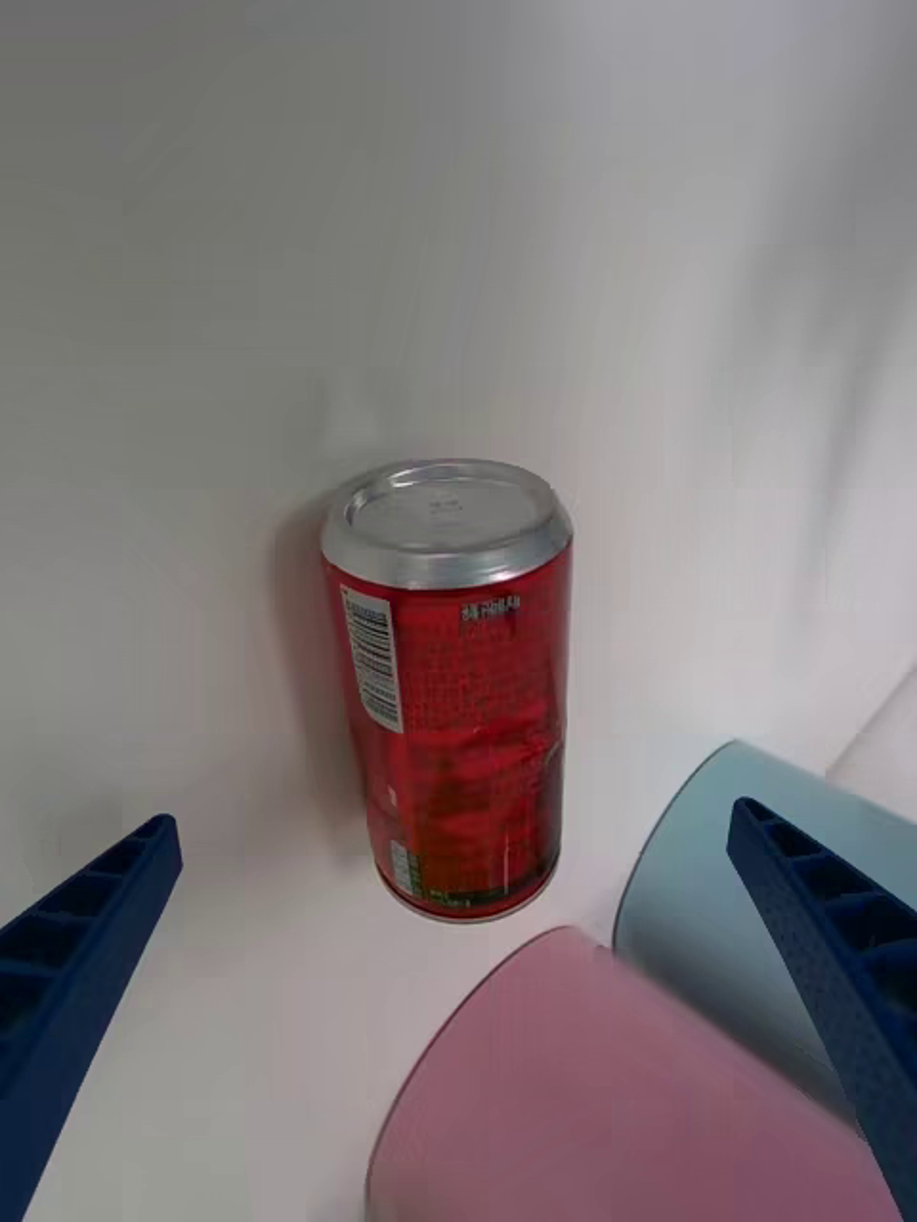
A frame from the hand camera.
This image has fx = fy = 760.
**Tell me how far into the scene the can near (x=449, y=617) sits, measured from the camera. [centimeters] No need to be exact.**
14 cm.

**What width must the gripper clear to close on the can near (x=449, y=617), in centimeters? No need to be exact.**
Approximately 5 cm.

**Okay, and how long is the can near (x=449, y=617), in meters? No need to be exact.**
It's about 0.11 m long.

